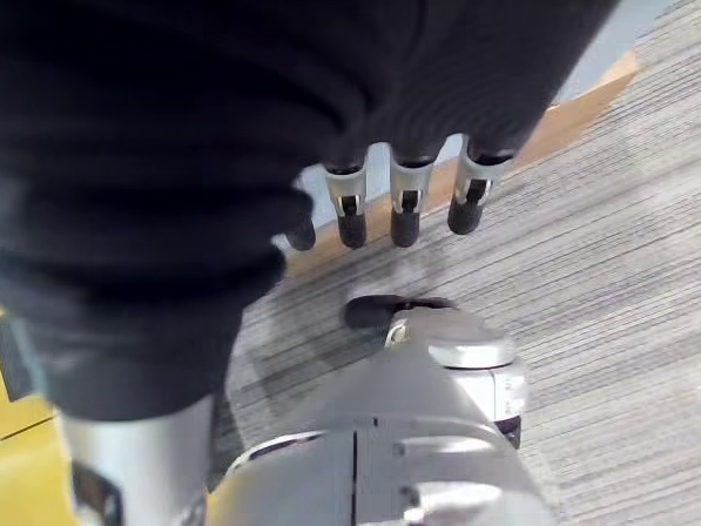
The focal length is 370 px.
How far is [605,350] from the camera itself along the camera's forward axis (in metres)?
0.537

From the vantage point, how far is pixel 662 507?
0.511m

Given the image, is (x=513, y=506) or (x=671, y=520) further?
(x=671, y=520)

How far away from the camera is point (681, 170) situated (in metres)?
0.535

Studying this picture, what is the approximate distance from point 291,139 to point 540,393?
60.3cm

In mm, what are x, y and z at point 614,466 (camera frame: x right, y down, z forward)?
(374, 290, 525)

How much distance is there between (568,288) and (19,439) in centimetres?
76.3

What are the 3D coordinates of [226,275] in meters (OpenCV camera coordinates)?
(-0.022, 0.002, 0.066)

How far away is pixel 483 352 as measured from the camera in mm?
274

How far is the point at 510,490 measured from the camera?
0.131 meters

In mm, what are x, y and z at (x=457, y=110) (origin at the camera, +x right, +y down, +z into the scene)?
(27, -39, 100)

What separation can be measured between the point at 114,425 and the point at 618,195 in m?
0.650

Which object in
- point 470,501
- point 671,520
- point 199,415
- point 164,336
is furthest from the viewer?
point 671,520

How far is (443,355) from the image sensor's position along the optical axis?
10.73 inches

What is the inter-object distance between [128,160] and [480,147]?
0.363ft

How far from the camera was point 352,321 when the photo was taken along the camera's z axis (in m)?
0.581

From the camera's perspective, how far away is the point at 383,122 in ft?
0.311

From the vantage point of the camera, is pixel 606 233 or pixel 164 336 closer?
pixel 164 336

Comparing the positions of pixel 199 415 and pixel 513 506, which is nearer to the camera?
pixel 199 415

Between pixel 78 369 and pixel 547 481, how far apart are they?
661 millimetres

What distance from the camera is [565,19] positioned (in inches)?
3.07

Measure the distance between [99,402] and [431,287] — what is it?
0.540 meters

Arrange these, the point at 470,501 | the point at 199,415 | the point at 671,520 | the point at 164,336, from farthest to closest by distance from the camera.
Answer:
1. the point at 671,520
2. the point at 470,501
3. the point at 199,415
4. the point at 164,336
